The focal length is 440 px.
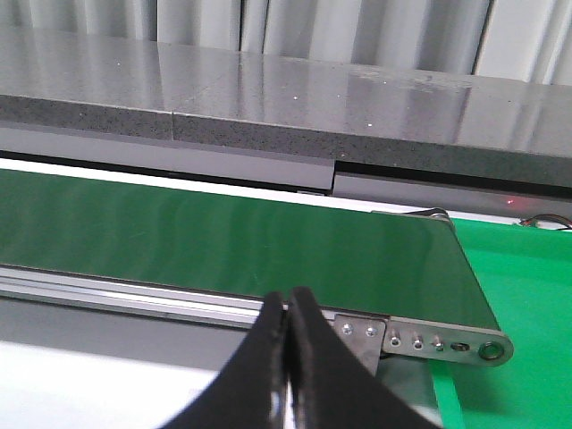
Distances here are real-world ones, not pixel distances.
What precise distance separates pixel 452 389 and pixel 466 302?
0.190 feet

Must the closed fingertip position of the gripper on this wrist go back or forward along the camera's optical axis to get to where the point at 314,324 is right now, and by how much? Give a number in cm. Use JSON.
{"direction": "back", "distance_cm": 2.5}

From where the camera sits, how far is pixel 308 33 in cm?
114.0

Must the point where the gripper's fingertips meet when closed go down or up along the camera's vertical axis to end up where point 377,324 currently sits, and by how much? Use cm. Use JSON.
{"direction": "down", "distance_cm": 4.7}

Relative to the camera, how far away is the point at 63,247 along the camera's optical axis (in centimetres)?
32.8

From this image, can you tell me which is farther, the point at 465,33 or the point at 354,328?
the point at 465,33

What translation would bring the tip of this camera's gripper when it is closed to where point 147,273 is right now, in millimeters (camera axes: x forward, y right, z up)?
(192, -98, -16)

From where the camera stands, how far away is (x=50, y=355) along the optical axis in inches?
12.79

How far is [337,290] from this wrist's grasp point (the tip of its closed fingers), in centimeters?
19.7

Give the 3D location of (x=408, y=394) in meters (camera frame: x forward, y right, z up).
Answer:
(0.320, 0.091, -0.137)

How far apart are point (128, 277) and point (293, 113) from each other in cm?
38.4

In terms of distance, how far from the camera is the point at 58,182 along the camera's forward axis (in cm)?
42.0

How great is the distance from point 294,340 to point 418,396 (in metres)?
0.27

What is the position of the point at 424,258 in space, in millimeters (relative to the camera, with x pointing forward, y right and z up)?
(354, 113, -44)

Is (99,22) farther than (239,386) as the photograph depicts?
Yes

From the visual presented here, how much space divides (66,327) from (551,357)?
38.9 centimetres

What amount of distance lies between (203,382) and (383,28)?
3.352 feet

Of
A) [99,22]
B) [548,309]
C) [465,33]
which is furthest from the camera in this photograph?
[99,22]

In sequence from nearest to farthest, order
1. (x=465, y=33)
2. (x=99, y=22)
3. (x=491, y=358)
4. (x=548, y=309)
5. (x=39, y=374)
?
(x=491, y=358) < (x=39, y=374) < (x=548, y=309) < (x=465, y=33) < (x=99, y=22)

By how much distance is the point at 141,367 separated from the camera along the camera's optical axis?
32.2 centimetres

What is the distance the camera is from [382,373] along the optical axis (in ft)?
1.10

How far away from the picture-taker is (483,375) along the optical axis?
33.7 cm

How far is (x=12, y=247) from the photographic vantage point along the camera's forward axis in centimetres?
32.3

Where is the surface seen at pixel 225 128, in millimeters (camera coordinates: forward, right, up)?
(572, -75, 99)

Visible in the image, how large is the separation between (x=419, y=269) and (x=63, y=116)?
0.50 m

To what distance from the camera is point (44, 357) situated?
32.2 cm
